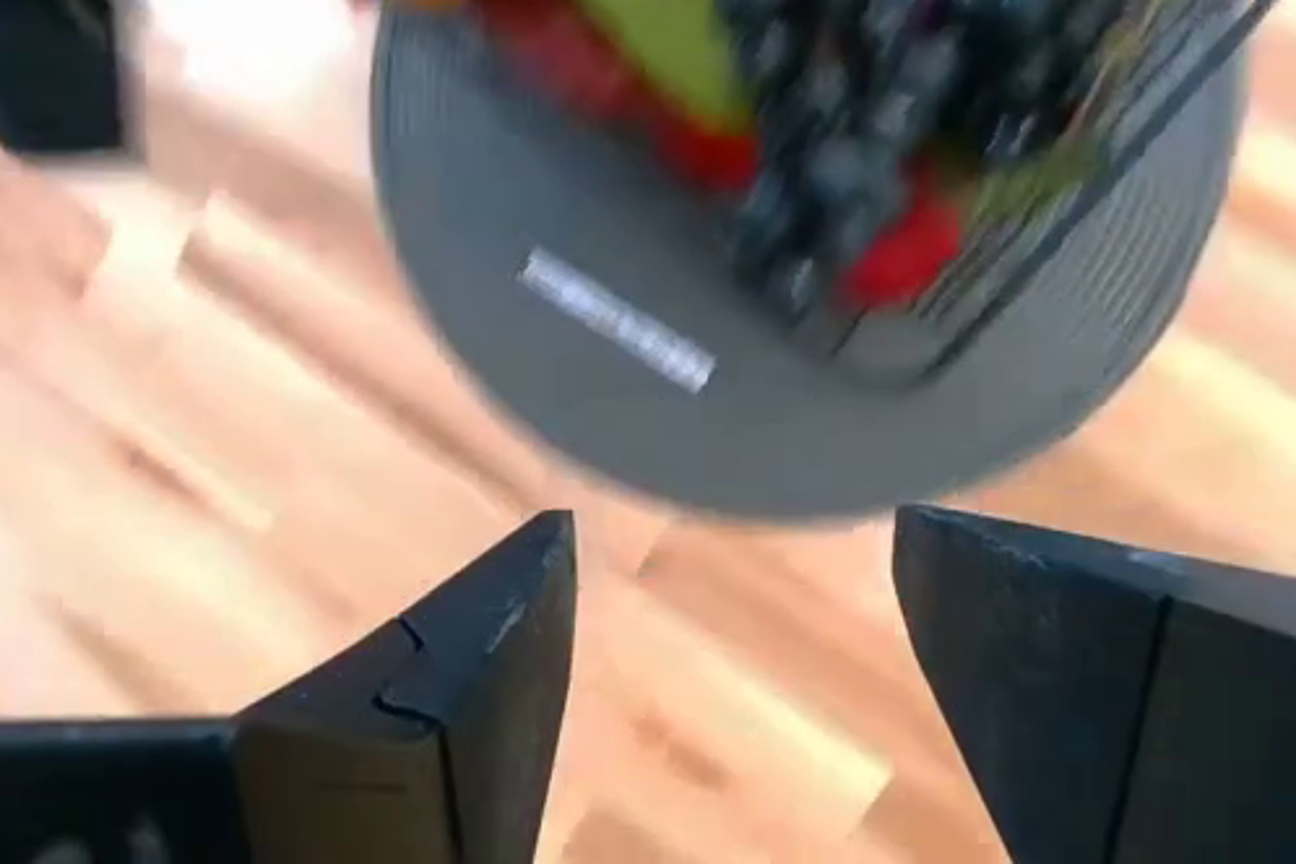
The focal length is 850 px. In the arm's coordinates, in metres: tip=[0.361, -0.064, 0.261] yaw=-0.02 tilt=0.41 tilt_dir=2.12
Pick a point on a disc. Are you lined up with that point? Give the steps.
Disc: at (776, 435)
Spot straight below the gripper: (826, 432)
Gap right in the picture ≈ -0.022 m
Gap up in the picture ≈ -0.001 m
Picture right, in the arm's axes = (cos(yaw), sin(yaw)) = (cos(-0.02), sin(-0.02)) = (1.000, -0.020)
Picture up, in the arm's axes = (-sin(yaw), cos(yaw)) = (0.020, 1.000)
Move = gap right × picture right + gap up × picture up = -0.022 × (1.000, -0.020) + (-0.001) × (0.020, 1.000) = (-0.022, -0.001) m
New position = tip + move = (0.361, -0.064) + (-0.022, -0.001) = (0.339, -0.065) m
Distance to move = √((-0.022)² + (-0.001)²) = 0.022 m
Lined up (within 0.02 m)? 0.022 ≥ 0.02, so no
